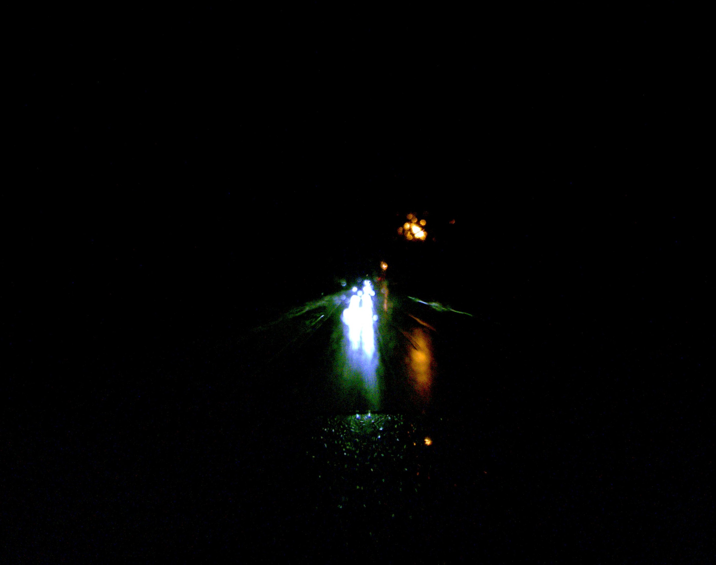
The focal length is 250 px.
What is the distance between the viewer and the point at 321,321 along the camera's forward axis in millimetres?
11486

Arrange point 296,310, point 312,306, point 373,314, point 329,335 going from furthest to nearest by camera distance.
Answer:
point 312,306, point 296,310, point 373,314, point 329,335

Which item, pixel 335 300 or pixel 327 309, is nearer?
pixel 327 309

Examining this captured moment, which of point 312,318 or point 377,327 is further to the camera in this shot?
point 312,318

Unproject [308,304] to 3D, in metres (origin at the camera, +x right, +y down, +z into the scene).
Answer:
(-4.11, 1.55, 20.46)

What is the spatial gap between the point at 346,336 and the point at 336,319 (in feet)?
12.9

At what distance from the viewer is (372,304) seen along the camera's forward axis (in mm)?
18649

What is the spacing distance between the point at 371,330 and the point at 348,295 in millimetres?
21789

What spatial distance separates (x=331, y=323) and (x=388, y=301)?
11306 mm

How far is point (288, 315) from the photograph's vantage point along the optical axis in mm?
13345

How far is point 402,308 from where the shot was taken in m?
15.6

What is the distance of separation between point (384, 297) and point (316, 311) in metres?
11.9

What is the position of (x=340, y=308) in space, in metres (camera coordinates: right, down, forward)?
(-1.30, 1.58, 17.24)

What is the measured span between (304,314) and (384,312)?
14.8ft

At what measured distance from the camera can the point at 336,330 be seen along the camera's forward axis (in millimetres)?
9239

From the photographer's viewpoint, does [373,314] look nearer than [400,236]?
Yes

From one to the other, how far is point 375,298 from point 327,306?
26.8 feet

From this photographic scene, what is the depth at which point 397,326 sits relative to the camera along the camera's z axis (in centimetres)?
954

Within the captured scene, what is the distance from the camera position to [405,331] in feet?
28.3

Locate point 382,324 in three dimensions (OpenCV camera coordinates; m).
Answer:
(0.96, 1.59, 10.22)

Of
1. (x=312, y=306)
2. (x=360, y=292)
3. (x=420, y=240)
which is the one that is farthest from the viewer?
(x=360, y=292)

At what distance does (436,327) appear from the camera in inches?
357

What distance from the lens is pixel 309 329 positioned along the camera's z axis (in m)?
8.97
